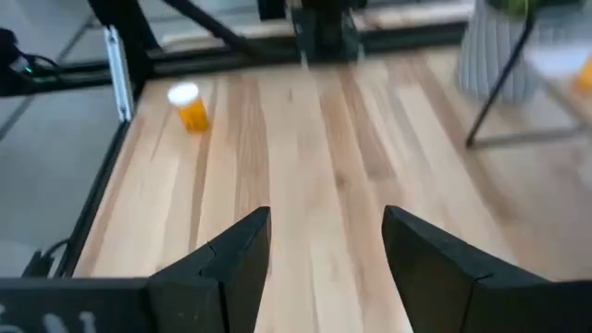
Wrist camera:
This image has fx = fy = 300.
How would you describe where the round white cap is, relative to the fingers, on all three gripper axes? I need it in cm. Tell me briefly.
You'd move 18.5 cm left, 0.4 cm up and 36.2 cm forward.

